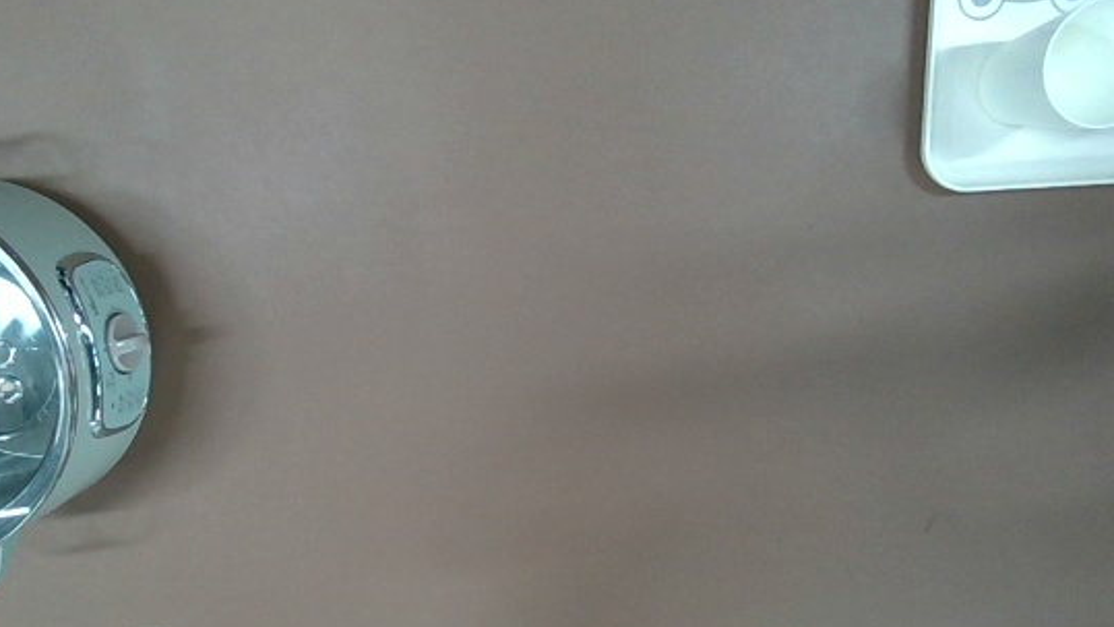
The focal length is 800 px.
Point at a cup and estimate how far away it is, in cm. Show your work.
Location: (1046, 79)
Endpoints: (1046, 23), (1046, 127)
Span in pixels = 127 - 23 = 104 px
Actual span ~ 6.2 cm
Distance from the camera = focal length * actual span / span in pixels = 800 * 6.2 / 104 = 47.7 cm
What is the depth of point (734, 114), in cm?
57.2
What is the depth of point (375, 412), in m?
0.62
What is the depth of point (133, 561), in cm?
65.6
